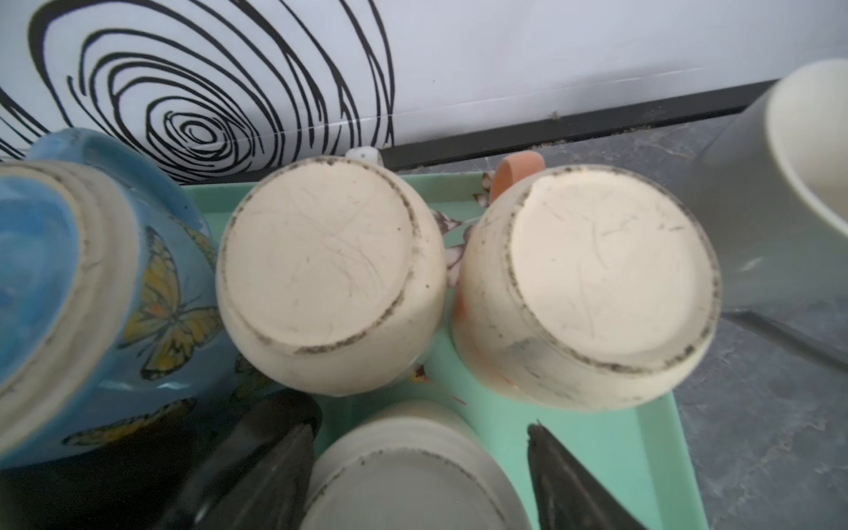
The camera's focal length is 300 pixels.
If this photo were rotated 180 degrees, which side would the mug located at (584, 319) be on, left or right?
left

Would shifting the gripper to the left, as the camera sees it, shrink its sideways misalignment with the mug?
no

